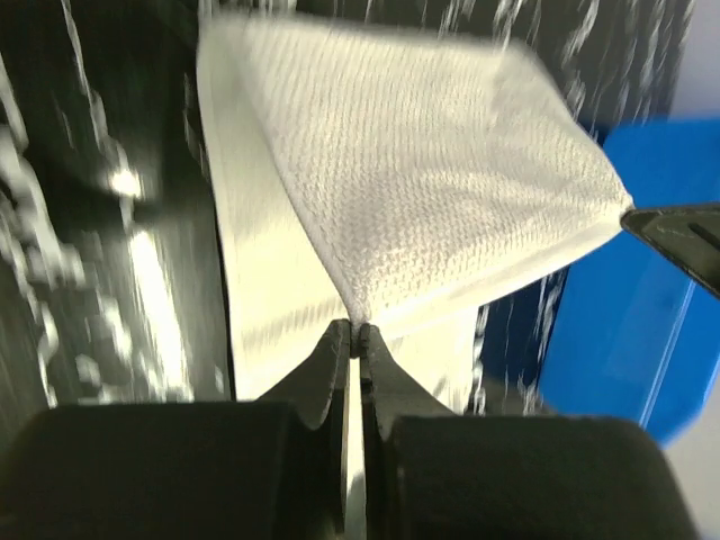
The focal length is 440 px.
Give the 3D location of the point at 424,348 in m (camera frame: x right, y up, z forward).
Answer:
(0.053, -0.063, 0.371)

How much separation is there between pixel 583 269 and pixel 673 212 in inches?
8.93

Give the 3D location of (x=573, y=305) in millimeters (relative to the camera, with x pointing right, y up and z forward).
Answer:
(242, -36, 500)

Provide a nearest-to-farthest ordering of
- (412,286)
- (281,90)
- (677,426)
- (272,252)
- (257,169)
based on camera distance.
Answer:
(412,286) < (281,90) < (257,169) < (272,252) < (677,426)

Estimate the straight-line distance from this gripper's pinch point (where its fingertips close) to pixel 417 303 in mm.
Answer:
36

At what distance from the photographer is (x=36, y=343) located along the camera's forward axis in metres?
0.19

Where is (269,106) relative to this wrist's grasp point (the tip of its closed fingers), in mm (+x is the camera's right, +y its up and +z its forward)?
(-41, 97, 54)

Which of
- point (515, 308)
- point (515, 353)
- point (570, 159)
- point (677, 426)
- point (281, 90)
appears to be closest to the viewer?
point (281, 90)

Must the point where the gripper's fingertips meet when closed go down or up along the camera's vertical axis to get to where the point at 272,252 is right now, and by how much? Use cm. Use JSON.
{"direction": "up", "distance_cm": 3.2}

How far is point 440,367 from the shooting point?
1.299 feet

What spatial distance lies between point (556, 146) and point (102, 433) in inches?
12.16

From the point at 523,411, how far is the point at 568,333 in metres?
0.12

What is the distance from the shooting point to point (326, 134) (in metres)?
0.22

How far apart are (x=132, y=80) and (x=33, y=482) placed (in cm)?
20.2

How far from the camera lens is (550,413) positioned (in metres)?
0.59

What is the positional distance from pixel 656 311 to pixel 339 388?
0.44 metres

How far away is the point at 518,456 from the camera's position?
0.105 ft

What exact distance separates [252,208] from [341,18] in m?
0.12

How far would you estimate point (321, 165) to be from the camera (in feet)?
0.67

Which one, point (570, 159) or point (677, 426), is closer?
point (570, 159)

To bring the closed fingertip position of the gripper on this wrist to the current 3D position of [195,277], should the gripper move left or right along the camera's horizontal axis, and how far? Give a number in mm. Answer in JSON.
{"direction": "left", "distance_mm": 86}

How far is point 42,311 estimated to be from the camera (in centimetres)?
19.2

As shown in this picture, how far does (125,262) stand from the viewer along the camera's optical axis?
208mm

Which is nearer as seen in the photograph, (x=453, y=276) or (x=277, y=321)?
(x=453, y=276)

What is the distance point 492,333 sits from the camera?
1.455 feet

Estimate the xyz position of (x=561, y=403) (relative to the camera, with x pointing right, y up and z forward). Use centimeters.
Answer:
(23.2, -15.0, 50.5)

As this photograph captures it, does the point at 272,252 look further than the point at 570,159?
No
